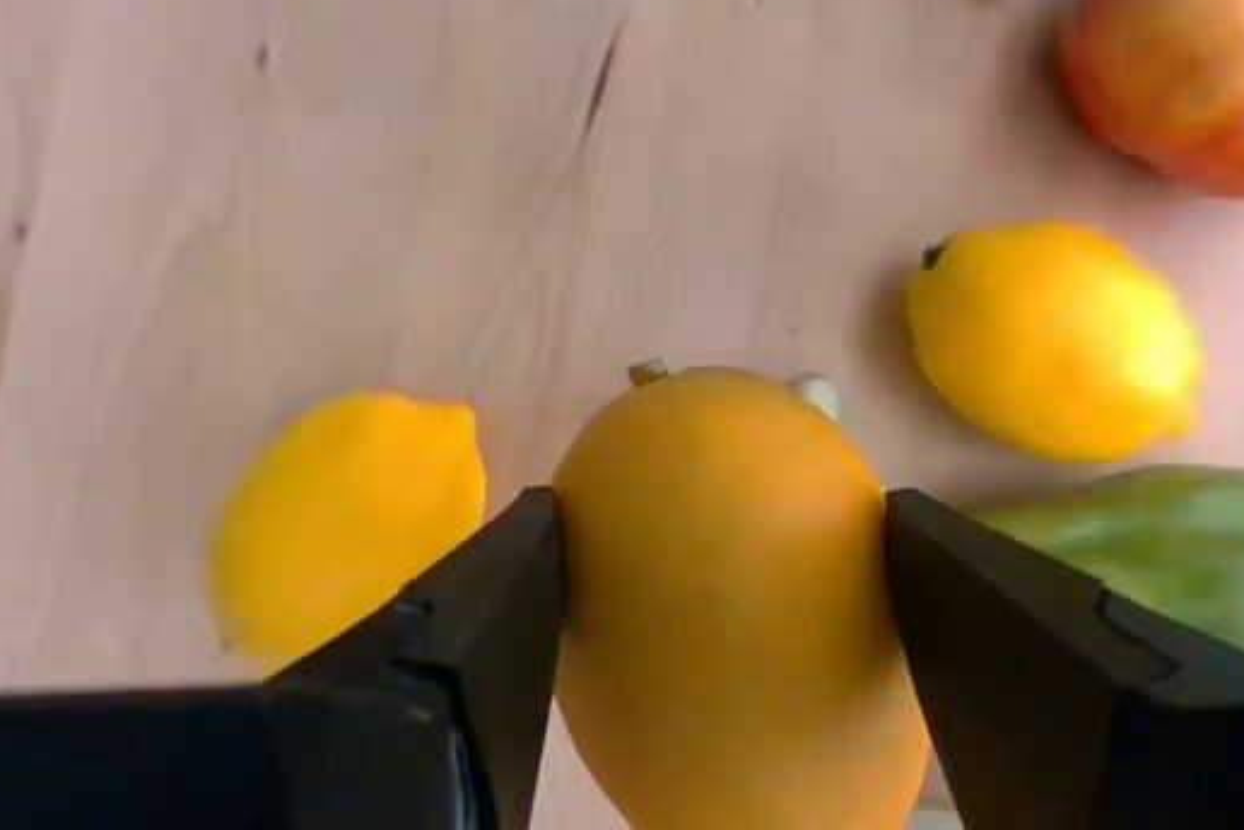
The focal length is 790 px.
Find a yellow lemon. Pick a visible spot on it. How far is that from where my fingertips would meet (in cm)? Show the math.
Where the fingertips would meet: at (722, 532), depth ~ 10.9 cm
Yellow lemon: at (355, 500), depth ~ 15.8 cm
Forward = object depth - fingertip depth = 15.8 - 10.9 = 4.9 cm
Right of the fingertips ~ -7.0 cm
Down from the fingertips ~ 0.2 cm
Total distance = sqrt(forward**2 + right**2 + down**2) = sqrt(4.9**2 + (-7.0)**2 + 0.2**2) = 8.5 cm
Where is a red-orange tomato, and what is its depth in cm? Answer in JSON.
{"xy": [1213, 47], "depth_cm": 16.3}
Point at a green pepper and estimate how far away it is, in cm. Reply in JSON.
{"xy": [1213, 541], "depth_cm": 16.5}
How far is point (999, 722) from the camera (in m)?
0.08
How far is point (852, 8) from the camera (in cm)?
21.1
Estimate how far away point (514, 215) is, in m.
0.20
